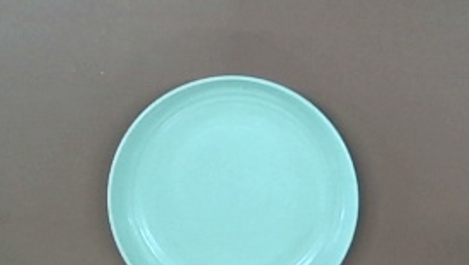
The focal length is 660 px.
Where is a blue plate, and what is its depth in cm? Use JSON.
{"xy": [234, 180], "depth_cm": 54.0}
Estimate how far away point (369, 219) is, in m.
0.55
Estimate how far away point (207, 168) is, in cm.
54.0
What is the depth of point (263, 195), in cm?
54.1
